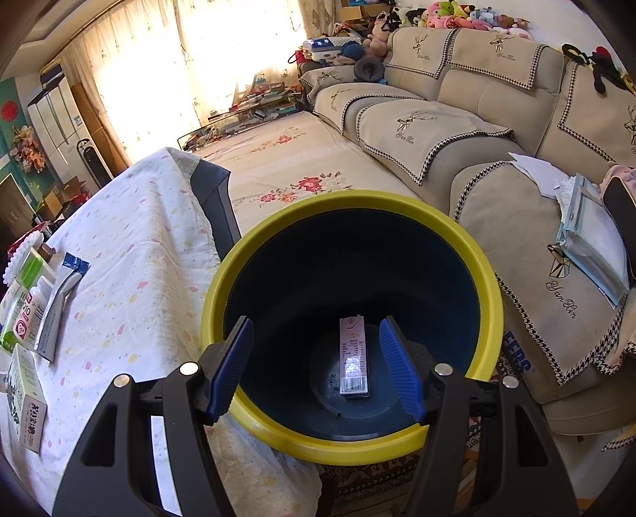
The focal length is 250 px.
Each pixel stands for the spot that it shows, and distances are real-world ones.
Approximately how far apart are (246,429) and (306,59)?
2.525 meters

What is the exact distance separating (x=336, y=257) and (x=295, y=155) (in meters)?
1.276

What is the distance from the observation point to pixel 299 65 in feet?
5.661

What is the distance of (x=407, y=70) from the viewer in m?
1.221

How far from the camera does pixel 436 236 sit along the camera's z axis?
20.1 cm

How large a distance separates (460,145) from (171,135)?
2636 millimetres

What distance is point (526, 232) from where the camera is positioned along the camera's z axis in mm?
433

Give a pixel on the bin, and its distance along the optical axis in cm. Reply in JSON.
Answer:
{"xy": [350, 202], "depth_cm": 23.7}

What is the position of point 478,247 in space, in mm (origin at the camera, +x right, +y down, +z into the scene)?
(132, -11, 169)

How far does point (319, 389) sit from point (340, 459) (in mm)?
242

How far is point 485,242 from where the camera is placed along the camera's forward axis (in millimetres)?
555

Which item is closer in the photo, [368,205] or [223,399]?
[223,399]

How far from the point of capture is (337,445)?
108mm

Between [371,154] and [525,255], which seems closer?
[525,255]

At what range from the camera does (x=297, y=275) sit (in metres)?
0.265

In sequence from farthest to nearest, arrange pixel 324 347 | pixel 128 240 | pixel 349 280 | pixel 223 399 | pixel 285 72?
pixel 285 72
pixel 324 347
pixel 349 280
pixel 128 240
pixel 223 399

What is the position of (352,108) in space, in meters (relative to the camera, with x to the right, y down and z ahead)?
(0.197, -0.834, 1.155)

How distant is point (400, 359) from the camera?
8.5 centimetres
